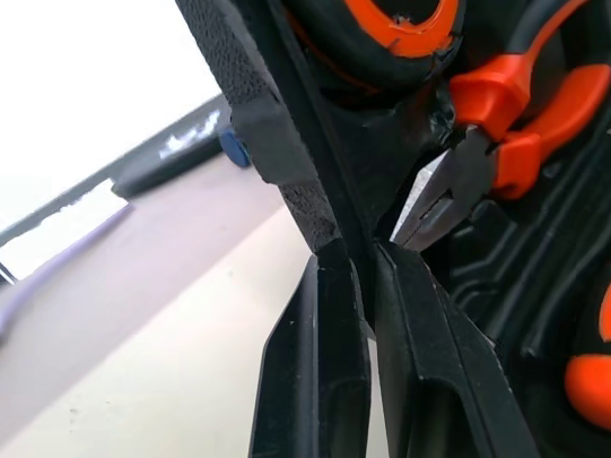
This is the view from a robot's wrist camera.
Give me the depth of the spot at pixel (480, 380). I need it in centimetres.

6.0 centimetres

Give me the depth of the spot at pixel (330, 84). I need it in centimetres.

9.6 centimetres

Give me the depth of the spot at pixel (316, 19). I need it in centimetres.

8.7 centimetres

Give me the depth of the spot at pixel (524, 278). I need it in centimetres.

13.2 centimetres

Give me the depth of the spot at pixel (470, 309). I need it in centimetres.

12.7 centimetres

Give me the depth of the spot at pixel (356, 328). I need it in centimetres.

6.7 centimetres

